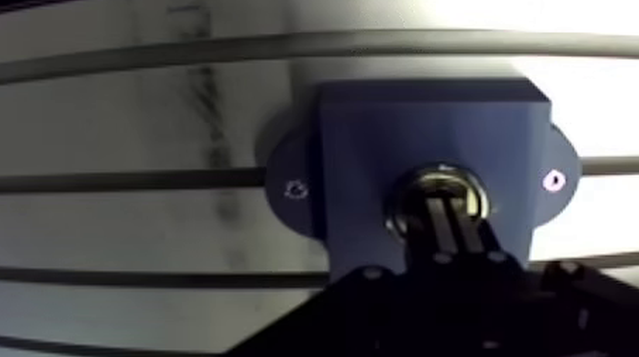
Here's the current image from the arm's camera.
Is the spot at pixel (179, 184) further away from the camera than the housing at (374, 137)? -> Yes.
